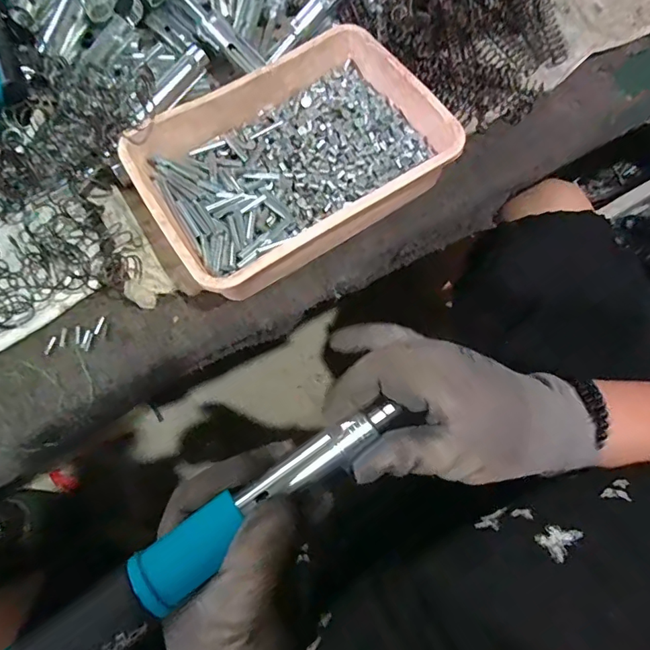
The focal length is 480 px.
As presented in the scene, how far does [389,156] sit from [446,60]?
95 millimetres

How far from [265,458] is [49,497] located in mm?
748

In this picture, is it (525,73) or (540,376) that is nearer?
(540,376)

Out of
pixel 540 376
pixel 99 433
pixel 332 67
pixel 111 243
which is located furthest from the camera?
pixel 99 433

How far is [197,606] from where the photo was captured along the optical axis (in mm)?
230

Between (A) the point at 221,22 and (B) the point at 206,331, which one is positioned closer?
(B) the point at 206,331

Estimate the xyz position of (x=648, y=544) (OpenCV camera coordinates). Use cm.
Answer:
(13.0, 8.8, 19.1)

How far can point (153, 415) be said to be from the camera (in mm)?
869

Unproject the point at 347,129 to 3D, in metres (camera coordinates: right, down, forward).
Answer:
(0.017, -0.144, 0.350)

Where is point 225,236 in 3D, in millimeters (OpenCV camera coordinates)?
(-67, -59, 318)

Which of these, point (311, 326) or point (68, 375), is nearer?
point (68, 375)

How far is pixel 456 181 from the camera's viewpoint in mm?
346

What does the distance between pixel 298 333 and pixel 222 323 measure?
0.595 meters

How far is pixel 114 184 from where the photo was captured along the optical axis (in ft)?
1.126

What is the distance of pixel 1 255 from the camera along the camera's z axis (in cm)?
32.5

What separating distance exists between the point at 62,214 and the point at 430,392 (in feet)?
0.887

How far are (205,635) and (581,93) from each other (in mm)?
446

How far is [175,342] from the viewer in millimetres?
312

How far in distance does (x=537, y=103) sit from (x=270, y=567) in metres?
0.369

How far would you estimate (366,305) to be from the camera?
87.3 cm

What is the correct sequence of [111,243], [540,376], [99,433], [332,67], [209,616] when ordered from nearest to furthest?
[209,616] → [540,376] → [111,243] → [332,67] → [99,433]

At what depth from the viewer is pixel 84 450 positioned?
809mm

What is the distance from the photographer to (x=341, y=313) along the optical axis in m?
0.892
